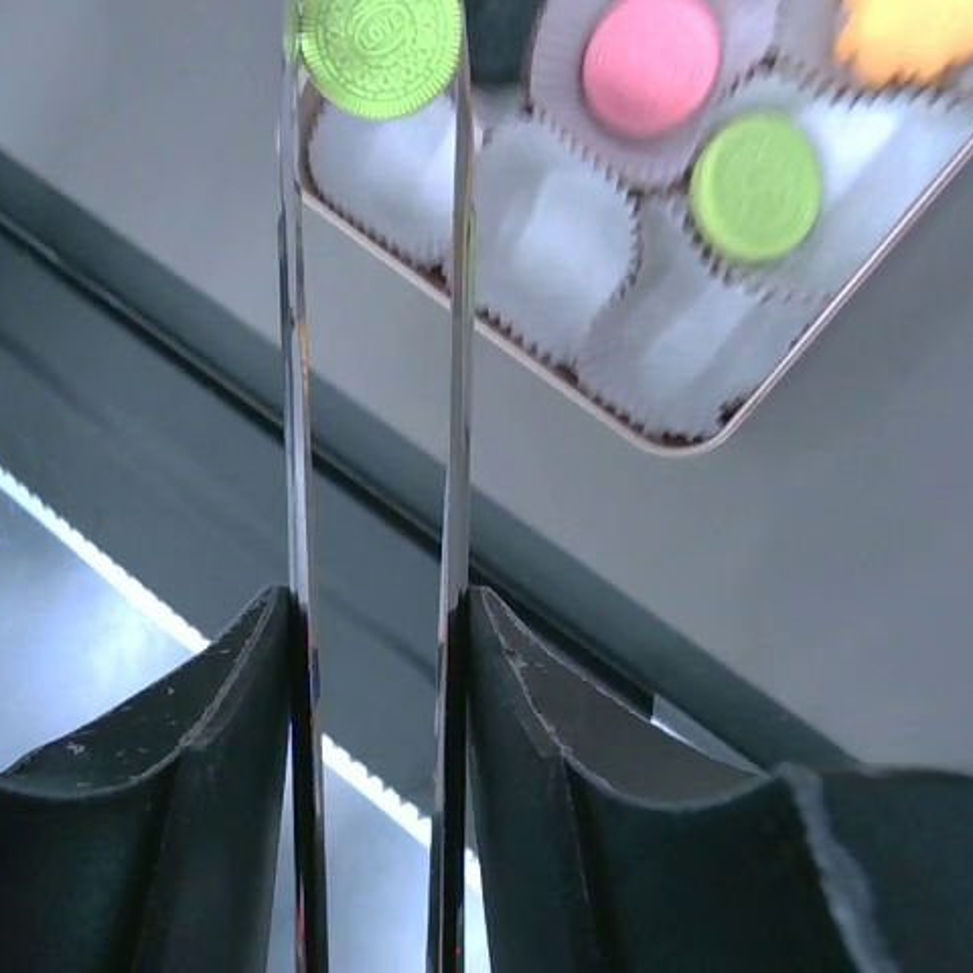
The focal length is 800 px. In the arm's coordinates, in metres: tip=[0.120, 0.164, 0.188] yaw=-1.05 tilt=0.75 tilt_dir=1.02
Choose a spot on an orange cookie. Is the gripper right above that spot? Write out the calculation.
Orange cookie: at (899, 41)
Where the gripper would land: (579, 446)
Error right in the image ≈ 0.090 m
Error up in the image ≈ 0.131 m
Image right, in the arm's axes = (cos(yaw), sin(yaw)) = (cos(-1.05), sin(-1.05)) = (0.498, -0.867)
Image up, in the arm's axes = (-sin(yaw), cos(yaw)) = (0.867, 0.498)
Move = error right × image right + error up × image up = 0.090 × (0.498, -0.867) + 0.131 × (0.867, 0.498) = (0.158, -0.013) m
Goal = tip + move = (0.120, 0.164) + (0.158, -0.013) = (0.278, 0.151) m
Length of the move = √(0.158² + (-0.013)²) = 0.159 m
Lined up (within 0.02 m)? 0.159 ≥ 0.02, so no
